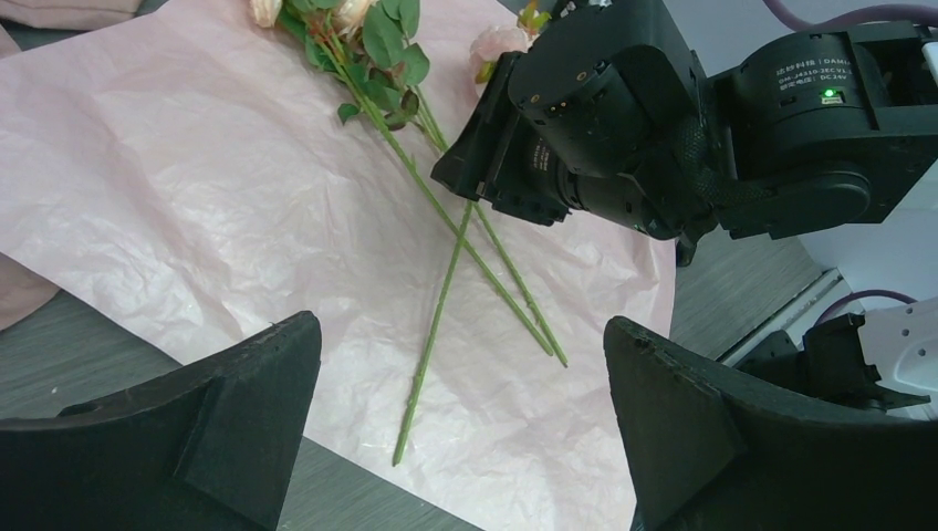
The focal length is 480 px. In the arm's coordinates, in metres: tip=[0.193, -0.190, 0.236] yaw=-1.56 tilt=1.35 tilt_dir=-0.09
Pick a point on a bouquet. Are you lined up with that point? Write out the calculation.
Bouquet: pixel (356, 33)
Going straight down, the gripper lands at: (331, 422)
Offset right in the image ≈ -0.027 m (measured in the arm's xy plane; from this camera angle, the point appears right of the landing spot)
Offset up in the image ≈ 0.333 m
Image right, in the arm's axes = (cos(yaw), sin(yaw)) = (cos(-1.56), sin(-1.56)) = (0.011, -1.000)
Image up, in the arm's axes = (-sin(yaw), cos(yaw)) = (1.000, 0.011)
Move = offset right * image right + offset up * image up = -0.027 * (0.011, -1.000) + 0.333 * (1.000, 0.011) = (0.333, 0.031) m
Target = tip + move = (0.193, -0.190) + (0.333, 0.031) = (0.526, -0.159) m
Distance to move = sqrt(0.333^2 + 0.031^2) = 0.334 m
Lined up (within 0.02 m)? 0.334 >= 0.02, so no
